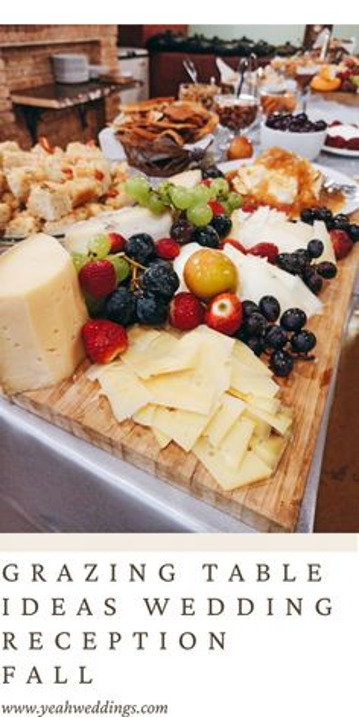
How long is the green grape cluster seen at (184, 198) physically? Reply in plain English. The longest side of the green grape cluster seen at (184, 198) is approximately 11.7 centimeters.
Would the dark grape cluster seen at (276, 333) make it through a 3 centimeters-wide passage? No.
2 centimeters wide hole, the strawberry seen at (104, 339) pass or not No.
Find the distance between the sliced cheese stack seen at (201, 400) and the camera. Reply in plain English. The camera is separated from the sliced cheese stack seen at (201, 400) by 43.9 centimeters.
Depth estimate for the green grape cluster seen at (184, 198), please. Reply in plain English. The green grape cluster seen at (184, 198) lies at roughly 59.9 centimeters from the camera.
